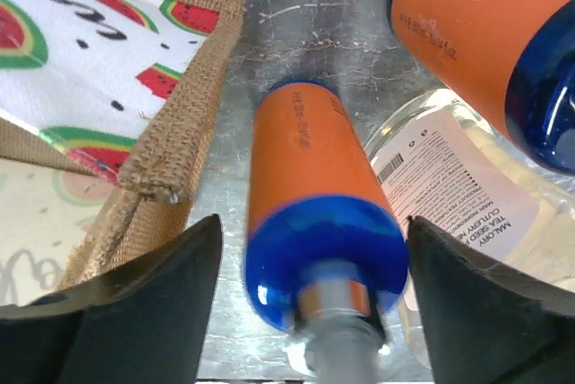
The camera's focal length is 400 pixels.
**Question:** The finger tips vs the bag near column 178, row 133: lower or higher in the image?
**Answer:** Lower.

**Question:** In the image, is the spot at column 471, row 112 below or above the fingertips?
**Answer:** Above.

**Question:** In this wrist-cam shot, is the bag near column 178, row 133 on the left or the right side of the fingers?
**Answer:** Left.

